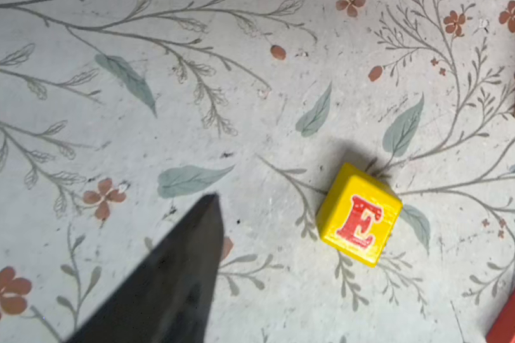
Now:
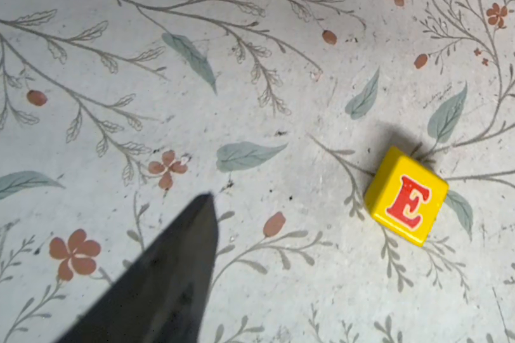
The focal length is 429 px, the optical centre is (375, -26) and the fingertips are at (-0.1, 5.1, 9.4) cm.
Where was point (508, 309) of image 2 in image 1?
[466, 321]
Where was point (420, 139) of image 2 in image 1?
[375, 154]
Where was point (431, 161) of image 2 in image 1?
[386, 176]
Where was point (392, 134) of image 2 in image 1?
[345, 150]
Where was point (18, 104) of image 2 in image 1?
out of view
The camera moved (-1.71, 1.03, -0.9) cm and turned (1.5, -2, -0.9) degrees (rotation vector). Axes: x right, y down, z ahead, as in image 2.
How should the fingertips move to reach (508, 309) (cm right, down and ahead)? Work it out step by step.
In image 1: (466, 321)
Lens distortion: small
Without the rotation = (466, 321) rotated by (-1.5, 2, 0.9) degrees = (478, 344)
Disparity in y = 344 − 309 = 35 px
Pixels from centre = 344 − (-26) = 370 px
Depth = (focal length × move down − pixels from centre × move ahead) / disparity = (429 × 1.03 − 370 × (-0.9)) / 35 = (441.87 − (-333)) / 35 = 774.87 / 35 = 22.1 cm
Right of the camera ≈ 6.9 cm
Down from the camera ≈ 16.2 cm
Offset = (right, down, depth) − fingertips = (6.9, 16.2, 22.1) − (-0.1, 5.1, 9.4) = (7.0, 11.1, 12.7) cm
Between the fingers? no
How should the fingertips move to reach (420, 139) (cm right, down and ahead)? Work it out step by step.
In image 1: (375, 154)
Lens distortion: small
Without the rotation = (375, 154) rotated by (-1.5, 2, 0.9) degrees = (387, 168)
Disparity in x = 387 − 420 = -33 px
Pixels from centre = 387 − 375 = 12 px
Depth = (focal length × move right − pixels from centre × move ahead) / disparity = (429 × (-1.71) − 12 × (-0.9)) / (-33) = (-733.59 − (-10.8)) / (-33) = -722.79 / (-33) = 21.9 cm
Right of the camera ≈ 2.3 cm
Down from the camera ≈ 7.9 cm
Offset = (right, down, depth) − fingertips = (2.3, 7.9, 21.9) − (-0.1, 5.1, 9.4) = (2.4, 2.8, 12.5) cm
Between the fingers? no
